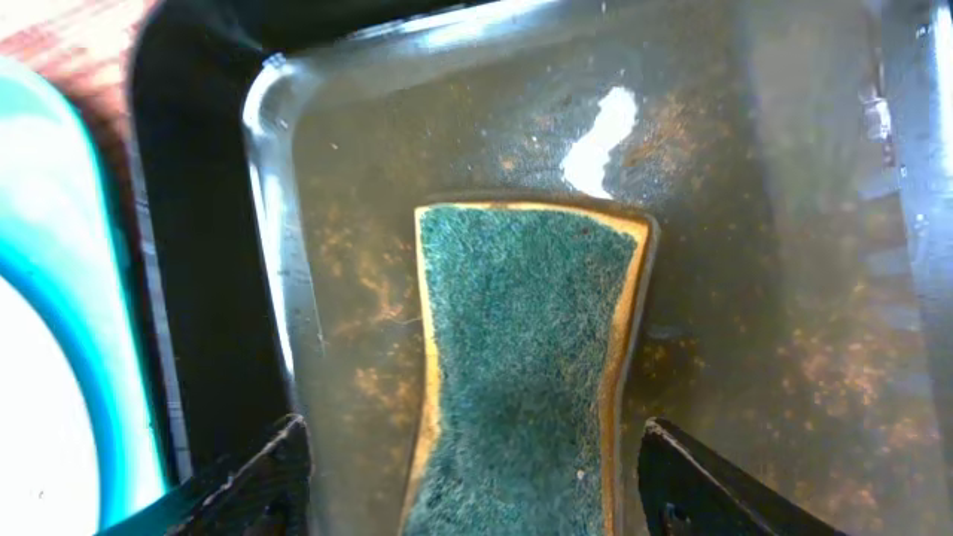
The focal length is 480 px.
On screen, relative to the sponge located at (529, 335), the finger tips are lower.
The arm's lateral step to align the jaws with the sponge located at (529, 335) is 1.3 cm right.
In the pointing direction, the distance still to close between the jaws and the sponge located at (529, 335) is 2.1 cm.
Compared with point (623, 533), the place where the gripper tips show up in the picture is higher.
